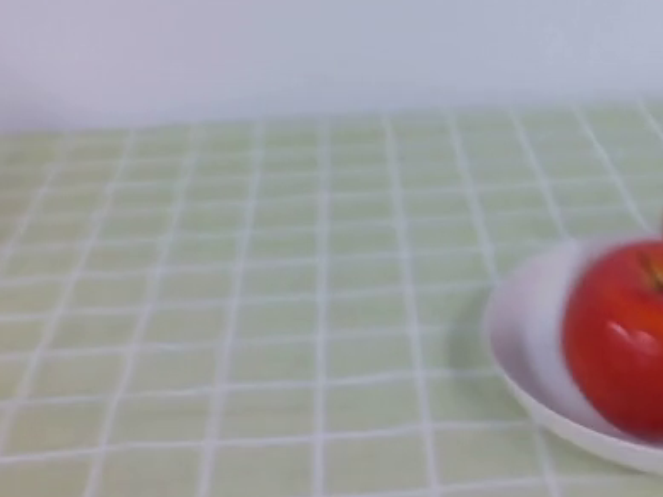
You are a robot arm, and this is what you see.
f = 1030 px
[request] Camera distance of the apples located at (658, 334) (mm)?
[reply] roughly 391 mm
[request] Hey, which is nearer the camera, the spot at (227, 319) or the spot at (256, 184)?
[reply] the spot at (227, 319)
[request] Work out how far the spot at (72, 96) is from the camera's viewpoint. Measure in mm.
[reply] roughly 768 mm
